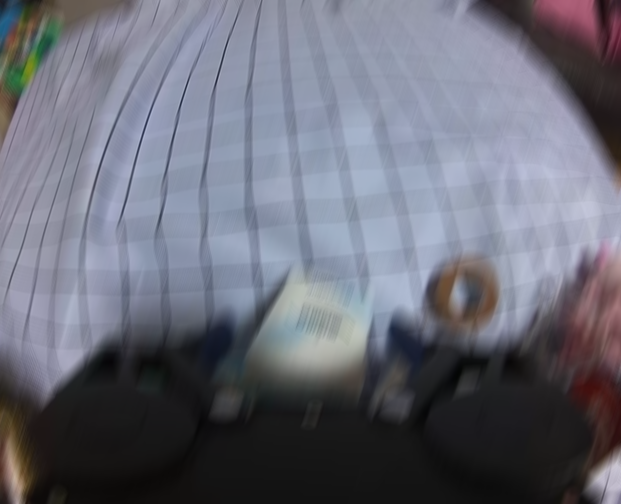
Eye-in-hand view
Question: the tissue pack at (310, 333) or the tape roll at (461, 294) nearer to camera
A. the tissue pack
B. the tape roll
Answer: A. the tissue pack

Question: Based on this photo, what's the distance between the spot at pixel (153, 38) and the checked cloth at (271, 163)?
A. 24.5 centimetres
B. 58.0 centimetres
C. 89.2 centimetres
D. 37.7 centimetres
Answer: A. 24.5 centimetres

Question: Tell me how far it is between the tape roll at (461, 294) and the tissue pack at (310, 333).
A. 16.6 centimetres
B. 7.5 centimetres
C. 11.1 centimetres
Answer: C. 11.1 centimetres

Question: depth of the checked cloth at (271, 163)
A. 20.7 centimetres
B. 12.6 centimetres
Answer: A. 20.7 centimetres

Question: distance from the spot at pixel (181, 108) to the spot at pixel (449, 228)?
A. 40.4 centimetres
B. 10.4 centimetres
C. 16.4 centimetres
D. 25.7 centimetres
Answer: D. 25.7 centimetres

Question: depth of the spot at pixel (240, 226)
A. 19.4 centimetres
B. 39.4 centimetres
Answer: A. 19.4 centimetres

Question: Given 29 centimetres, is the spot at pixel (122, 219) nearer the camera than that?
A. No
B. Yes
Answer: B. Yes

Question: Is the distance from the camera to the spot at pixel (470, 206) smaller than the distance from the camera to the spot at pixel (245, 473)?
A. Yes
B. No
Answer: B. No

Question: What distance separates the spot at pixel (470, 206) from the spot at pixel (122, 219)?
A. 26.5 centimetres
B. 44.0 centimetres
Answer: A. 26.5 centimetres

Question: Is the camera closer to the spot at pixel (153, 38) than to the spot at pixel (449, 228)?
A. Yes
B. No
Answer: B. No

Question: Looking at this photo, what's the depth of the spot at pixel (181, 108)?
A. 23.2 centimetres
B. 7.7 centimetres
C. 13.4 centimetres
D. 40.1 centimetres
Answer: A. 23.2 centimetres

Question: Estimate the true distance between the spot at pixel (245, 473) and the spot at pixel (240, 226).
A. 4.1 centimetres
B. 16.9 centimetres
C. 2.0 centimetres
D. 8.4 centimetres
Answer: B. 16.9 centimetres

